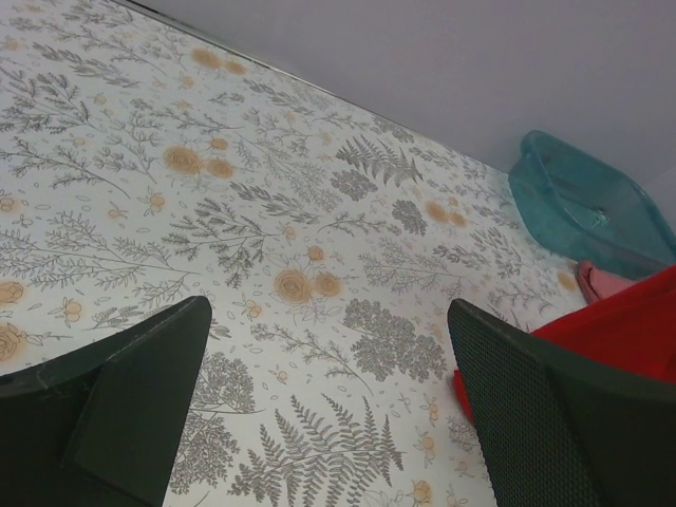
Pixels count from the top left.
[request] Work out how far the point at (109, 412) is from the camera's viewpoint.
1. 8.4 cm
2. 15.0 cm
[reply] 1. 8.4 cm
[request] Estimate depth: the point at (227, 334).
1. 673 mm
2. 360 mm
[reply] 2. 360 mm
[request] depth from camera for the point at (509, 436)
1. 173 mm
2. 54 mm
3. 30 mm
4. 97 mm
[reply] 4. 97 mm
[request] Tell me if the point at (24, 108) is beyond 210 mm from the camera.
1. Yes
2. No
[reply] 1. Yes
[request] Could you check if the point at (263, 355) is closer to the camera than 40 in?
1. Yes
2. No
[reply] 1. Yes
